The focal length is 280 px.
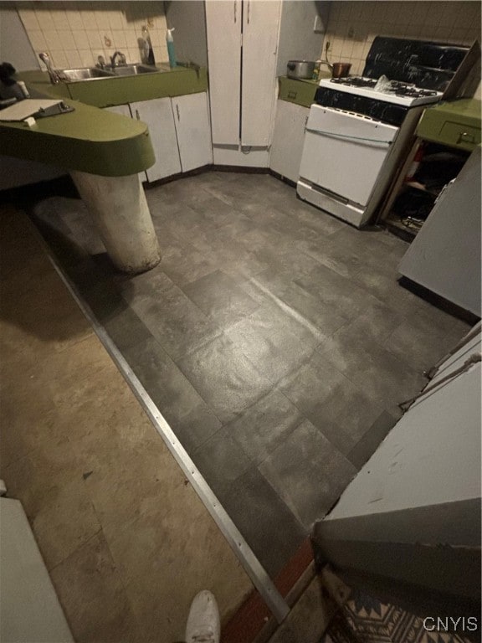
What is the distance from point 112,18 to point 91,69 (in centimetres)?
41

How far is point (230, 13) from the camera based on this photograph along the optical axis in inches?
83.7

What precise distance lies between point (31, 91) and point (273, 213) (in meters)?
1.86

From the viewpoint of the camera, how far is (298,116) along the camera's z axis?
2.45 meters

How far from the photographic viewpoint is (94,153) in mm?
1205

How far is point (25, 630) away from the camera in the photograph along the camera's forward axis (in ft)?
2.15

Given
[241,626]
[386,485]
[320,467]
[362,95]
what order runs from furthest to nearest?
[362,95]
[320,467]
[241,626]
[386,485]

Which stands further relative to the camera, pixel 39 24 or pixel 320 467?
pixel 39 24

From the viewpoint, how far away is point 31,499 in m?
1.02

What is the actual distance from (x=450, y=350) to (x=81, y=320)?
202 centimetres

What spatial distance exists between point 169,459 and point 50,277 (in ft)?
4.69

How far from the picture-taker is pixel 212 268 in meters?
2.00

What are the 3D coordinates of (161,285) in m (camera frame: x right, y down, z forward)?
(-0.54, -0.24, 1.86)

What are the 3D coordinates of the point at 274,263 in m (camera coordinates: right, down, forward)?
(0.25, -0.43, 2.06)

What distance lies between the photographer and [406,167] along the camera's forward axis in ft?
6.86

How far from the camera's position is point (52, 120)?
1350 millimetres

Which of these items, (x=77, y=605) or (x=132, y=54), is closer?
(x=77, y=605)

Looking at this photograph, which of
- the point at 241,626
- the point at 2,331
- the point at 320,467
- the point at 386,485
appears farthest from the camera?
the point at 2,331

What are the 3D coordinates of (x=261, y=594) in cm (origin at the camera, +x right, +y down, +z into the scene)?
(7, 87, 89)

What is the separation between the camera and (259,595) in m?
0.89

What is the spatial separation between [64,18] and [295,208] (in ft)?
7.40

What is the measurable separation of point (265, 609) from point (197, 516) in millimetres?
336

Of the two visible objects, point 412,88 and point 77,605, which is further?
point 412,88
